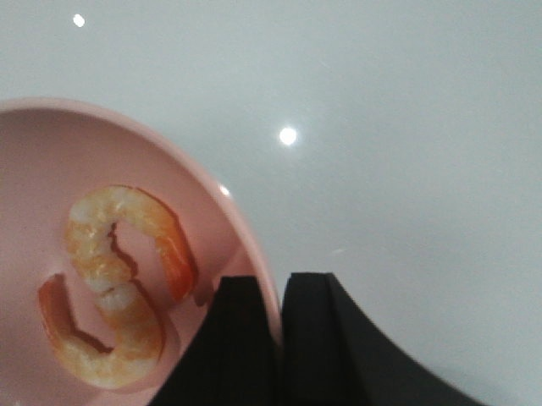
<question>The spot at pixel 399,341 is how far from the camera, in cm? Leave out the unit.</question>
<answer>25.0</answer>
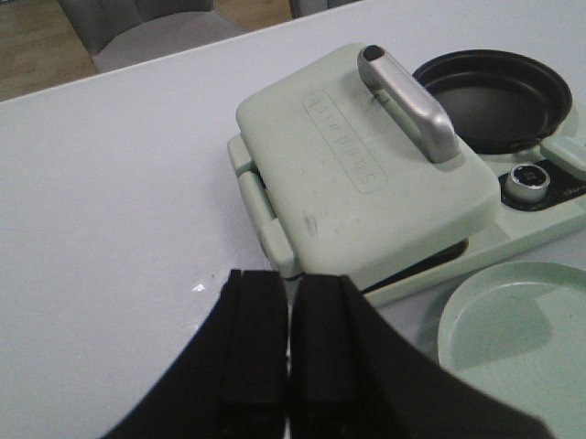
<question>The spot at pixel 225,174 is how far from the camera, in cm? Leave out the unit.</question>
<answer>56.2</answer>
